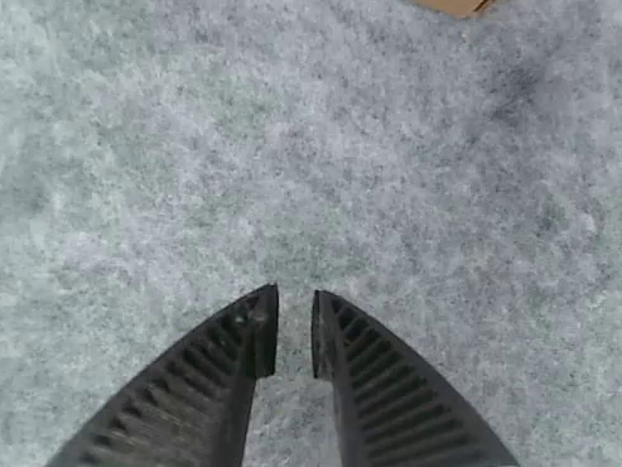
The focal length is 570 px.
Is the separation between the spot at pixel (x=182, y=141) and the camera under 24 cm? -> yes
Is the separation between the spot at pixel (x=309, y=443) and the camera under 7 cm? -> no
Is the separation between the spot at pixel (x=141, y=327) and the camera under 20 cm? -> yes
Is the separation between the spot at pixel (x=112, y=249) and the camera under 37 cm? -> yes
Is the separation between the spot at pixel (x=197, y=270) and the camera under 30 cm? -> yes
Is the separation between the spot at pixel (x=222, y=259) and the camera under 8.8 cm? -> no
